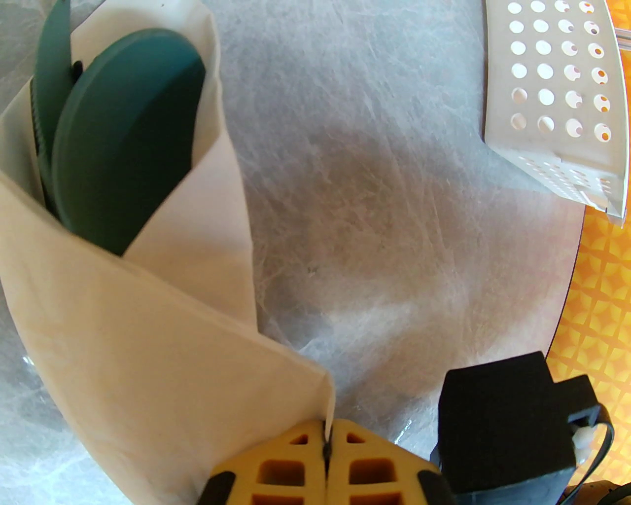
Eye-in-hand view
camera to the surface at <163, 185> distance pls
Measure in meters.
The camera is 0.066m from the surface at <163, 185>.
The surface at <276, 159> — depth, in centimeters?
Depth: 9.1cm.
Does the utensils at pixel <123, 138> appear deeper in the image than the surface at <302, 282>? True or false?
False.
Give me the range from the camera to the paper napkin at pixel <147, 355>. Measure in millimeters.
62mm, roughly.
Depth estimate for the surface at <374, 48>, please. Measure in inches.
Approximately 3.8in.
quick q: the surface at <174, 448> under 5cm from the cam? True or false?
False.
